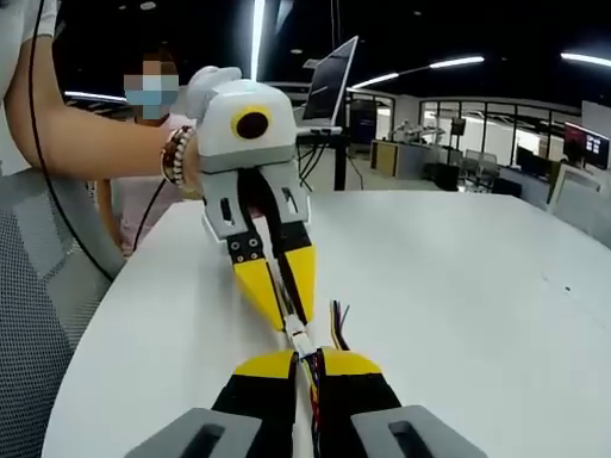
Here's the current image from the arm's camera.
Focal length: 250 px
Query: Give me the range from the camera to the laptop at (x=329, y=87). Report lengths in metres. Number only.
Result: 0.585
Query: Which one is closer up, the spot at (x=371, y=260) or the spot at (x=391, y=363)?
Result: spot at (x=391, y=363)
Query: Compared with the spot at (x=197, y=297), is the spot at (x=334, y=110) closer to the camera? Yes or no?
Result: No.
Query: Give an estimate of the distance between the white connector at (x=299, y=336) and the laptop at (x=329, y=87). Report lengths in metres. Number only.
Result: 0.627
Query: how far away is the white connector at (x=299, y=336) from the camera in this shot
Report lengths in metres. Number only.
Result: 0.137
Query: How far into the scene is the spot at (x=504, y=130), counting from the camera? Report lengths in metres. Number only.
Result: 3.996
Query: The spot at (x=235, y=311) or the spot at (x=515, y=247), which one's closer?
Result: spot at (x=235, y=311)
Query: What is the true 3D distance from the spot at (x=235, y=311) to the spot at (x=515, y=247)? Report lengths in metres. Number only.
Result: 0.462
